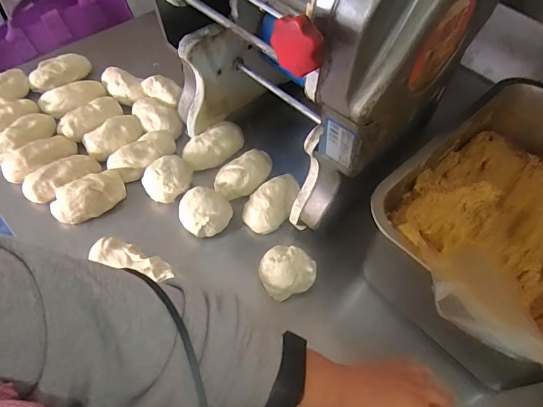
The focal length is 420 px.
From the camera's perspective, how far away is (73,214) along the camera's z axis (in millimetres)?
548

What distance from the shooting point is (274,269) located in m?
0.497

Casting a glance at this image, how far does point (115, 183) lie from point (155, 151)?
0.235ft

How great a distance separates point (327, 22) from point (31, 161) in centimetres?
46.0

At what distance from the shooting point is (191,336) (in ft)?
0.979

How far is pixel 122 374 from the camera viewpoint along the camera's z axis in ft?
0.897

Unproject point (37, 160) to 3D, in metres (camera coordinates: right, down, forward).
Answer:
(-0.325, -0.060, 0.578)

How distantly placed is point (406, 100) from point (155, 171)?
340 millimetres

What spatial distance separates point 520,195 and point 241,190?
37.6 cm

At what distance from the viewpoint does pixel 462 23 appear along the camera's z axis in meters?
0.382

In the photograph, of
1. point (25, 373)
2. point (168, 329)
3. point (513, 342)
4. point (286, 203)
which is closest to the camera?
point (25, 373)

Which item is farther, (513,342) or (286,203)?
(286,203)

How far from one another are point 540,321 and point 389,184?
21.8 centimetres

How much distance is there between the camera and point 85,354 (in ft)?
0.845

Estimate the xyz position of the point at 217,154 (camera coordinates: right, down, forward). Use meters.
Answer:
(-0.081, -0.073, 0.624)

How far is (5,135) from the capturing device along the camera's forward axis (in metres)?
0.591

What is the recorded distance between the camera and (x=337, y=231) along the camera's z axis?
0.616 meters

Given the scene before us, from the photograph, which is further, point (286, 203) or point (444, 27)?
point (286, 203)

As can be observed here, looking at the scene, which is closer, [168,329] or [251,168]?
[168,329]

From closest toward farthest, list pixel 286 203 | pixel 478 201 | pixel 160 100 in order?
pixel 478 201
pixel 286 203
pixel 160 100

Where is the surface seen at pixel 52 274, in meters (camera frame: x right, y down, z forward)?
(-0.129, 0.042, 0.246)

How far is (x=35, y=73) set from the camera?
0.684 m

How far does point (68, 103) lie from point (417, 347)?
2.037ft
